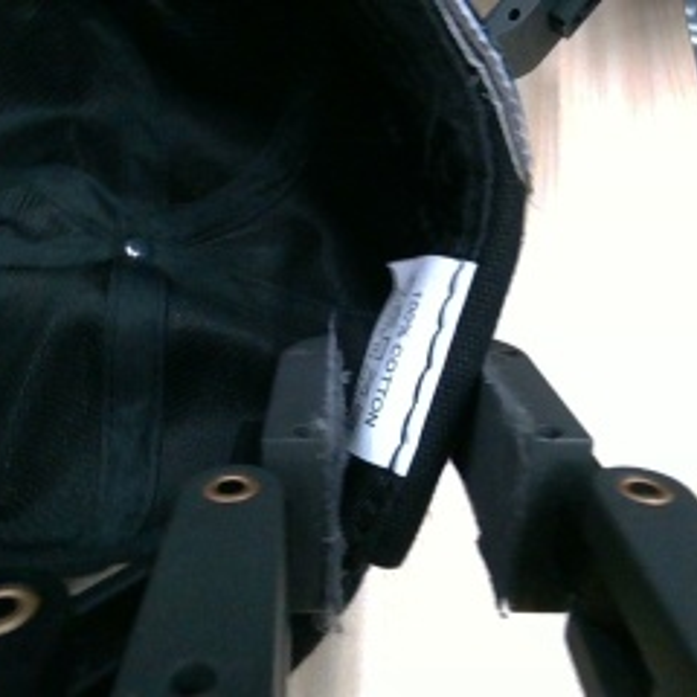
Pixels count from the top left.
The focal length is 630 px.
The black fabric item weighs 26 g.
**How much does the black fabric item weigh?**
The black fabric item weighs 26 g.

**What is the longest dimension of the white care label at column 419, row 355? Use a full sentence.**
Measured along its longest side, the white care label at column 419, row 355 is about 3.3 centimetres.

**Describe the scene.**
A gripper with dark jaws is pinching the edge of a black cap, whose inside faces the camera. A white label reading "100% COTTON" is sewn to the inner band. The surface beneath is pale and wood-like, and brightly lit on the right.

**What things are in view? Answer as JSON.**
["black cap", "white label", "gripper jaws", "pale wood-like surface"]

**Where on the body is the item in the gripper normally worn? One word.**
Head

